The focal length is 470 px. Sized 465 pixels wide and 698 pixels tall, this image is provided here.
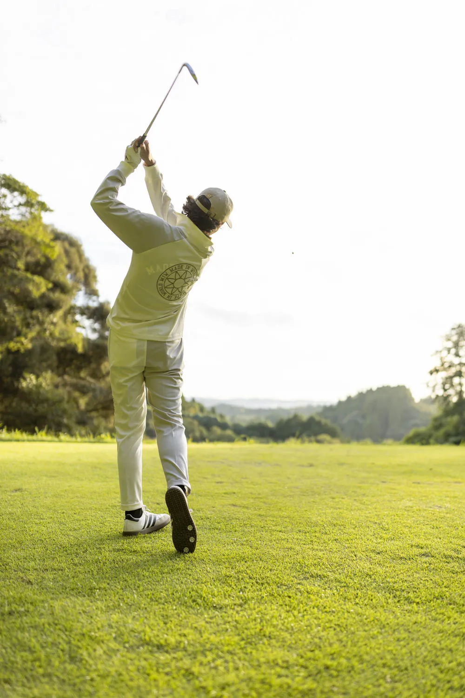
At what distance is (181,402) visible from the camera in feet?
9.11

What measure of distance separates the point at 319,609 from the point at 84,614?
2.54 ft

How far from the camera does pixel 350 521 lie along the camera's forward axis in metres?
2.73

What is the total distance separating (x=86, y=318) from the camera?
67.6ft

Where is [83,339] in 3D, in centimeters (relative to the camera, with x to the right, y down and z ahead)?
(-609, -37, 1902)

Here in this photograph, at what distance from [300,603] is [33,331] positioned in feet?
51.2

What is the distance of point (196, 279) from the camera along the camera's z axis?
276 cm

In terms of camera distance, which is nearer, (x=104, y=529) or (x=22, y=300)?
(x=104, y=529)

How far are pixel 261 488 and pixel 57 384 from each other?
16704mm

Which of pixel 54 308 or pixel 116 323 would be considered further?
pixel 54 308

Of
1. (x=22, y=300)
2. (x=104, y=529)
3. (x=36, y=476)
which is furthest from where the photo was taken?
(x=22, y=300)

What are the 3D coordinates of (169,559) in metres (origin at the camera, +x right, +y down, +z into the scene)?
(-0.28, 0.93, 2.06)

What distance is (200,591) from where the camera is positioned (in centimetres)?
169

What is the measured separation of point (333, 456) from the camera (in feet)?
21.0

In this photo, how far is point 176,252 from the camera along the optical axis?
8.24 ft

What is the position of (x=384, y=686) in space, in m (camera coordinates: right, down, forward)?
(0.39, 0.86, 1.18)

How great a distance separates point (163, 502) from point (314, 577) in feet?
5.08

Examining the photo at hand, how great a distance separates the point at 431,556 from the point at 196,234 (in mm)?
1971

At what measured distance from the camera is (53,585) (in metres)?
1.74

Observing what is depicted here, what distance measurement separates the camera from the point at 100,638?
1375mm

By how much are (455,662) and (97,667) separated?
973 mm

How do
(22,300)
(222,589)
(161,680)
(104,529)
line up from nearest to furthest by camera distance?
1. (161,680)
2. (222,589)
3. (104,529)
4. (22,300)

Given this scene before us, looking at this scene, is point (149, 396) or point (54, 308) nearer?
point (149, 396)
